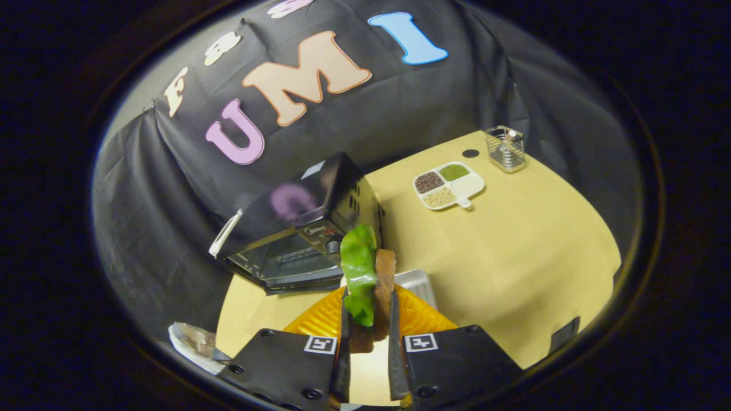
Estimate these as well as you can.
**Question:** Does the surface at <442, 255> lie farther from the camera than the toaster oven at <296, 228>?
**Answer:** Yep

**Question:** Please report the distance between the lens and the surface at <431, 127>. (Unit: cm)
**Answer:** About 57.1 centimetres

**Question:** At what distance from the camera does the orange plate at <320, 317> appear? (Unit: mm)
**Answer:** About 89 millimetres

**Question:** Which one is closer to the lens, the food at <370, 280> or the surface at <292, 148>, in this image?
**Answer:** The food at <370, 280>

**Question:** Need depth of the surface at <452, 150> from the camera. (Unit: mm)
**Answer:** About 544 millimetres

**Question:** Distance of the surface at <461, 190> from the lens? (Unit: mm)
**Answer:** About 389 millimetres

